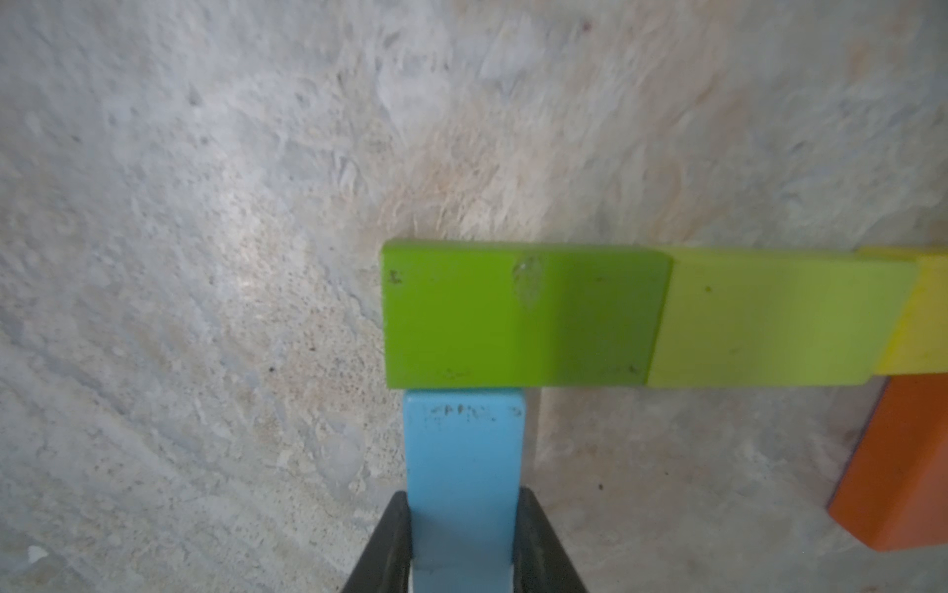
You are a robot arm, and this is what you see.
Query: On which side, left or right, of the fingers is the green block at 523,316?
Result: right
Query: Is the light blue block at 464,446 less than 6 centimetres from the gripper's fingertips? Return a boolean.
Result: true
